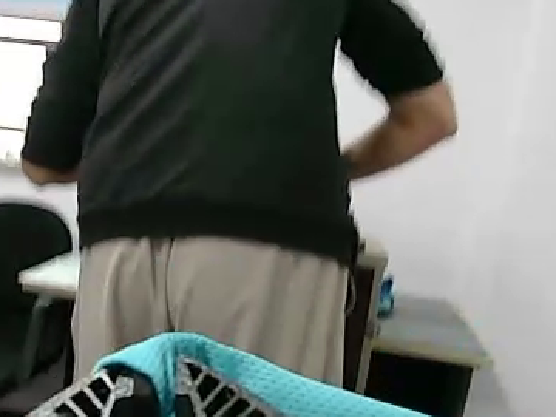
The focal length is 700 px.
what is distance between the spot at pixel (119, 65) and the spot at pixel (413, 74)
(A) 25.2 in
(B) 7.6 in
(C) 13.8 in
(C) 13.8 in
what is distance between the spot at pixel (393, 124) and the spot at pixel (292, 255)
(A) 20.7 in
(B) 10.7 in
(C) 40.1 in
(B) 10.7 in
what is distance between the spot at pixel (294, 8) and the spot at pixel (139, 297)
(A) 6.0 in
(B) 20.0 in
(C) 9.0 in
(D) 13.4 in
(D) 13.4 in
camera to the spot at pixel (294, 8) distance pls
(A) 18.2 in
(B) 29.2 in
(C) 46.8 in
(B) 29.2 in
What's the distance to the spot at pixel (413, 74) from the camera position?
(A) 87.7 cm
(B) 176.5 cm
(A) 87.7 cm
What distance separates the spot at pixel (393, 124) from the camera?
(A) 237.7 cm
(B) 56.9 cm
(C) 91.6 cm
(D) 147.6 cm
(C) 91.6 cm
